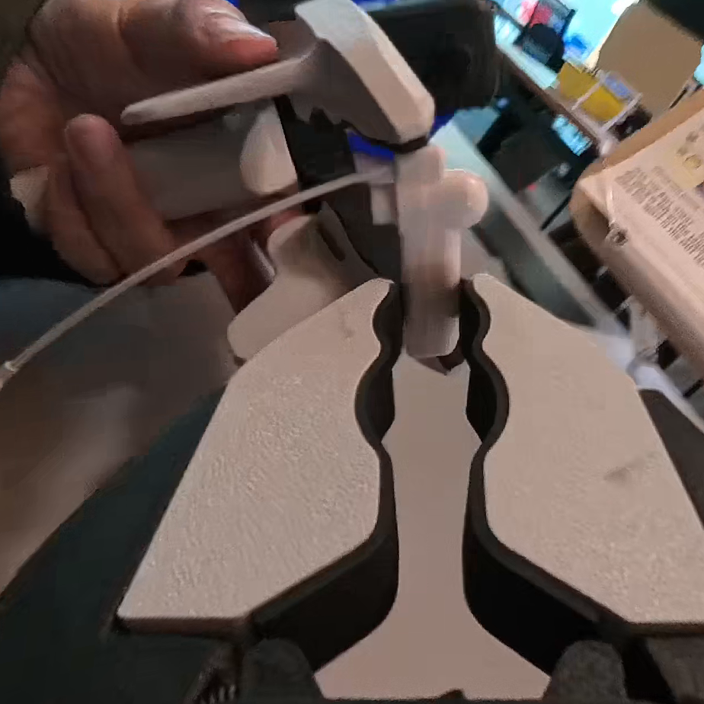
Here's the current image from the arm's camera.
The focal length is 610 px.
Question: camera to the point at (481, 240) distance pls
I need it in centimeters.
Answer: 55.8 centimeters

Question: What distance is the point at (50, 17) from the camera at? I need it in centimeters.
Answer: 18.8 centimeters

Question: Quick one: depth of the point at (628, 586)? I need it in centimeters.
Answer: 6.4 centimeters

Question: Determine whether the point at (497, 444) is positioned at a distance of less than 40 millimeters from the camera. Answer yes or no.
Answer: No

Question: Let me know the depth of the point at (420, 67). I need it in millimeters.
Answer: 237 millimeters

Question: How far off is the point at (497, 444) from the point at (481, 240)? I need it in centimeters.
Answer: 50.1 centimeters

